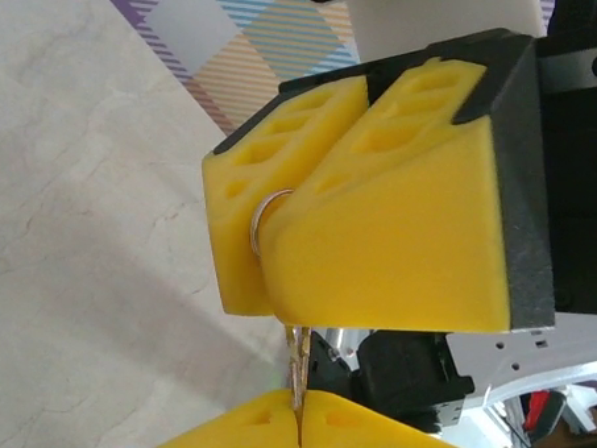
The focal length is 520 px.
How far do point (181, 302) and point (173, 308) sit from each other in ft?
0.038

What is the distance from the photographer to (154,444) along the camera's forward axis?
13.19 inches

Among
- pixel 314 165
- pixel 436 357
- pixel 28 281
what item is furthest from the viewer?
pixel 436 357

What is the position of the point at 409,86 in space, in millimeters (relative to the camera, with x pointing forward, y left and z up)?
(103, -22, 27)

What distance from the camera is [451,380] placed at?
37.7 centimetres

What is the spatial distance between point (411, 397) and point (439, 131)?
1.102ft

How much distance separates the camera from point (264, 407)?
0.083 m

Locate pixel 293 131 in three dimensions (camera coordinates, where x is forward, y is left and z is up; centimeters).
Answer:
(10.5, 0.1, 1.9)

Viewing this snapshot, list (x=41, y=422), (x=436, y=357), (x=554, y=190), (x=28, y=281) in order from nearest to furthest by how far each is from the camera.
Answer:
(x=554, y=190), (x=41, y=422), (x=28, y=281), (x=436, y=357)

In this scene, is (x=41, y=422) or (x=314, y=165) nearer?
(x=314, y=165)

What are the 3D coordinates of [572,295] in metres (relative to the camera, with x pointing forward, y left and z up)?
(0.122, -0.065, -0.017)

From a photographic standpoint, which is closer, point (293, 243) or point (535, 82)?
point (293, 243)

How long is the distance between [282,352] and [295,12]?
1.265 feet

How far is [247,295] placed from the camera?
0.078 m

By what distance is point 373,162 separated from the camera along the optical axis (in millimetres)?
76

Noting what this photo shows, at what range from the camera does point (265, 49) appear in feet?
2.070

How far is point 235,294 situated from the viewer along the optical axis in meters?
0.078

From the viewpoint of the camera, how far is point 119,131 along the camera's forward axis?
469 millimetres

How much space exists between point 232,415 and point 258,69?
0.607 metres

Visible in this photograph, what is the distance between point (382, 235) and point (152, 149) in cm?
45.6

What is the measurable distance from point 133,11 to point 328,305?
2.164 ft

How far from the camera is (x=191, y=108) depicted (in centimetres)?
59.4

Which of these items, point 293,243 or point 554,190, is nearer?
point 293,243
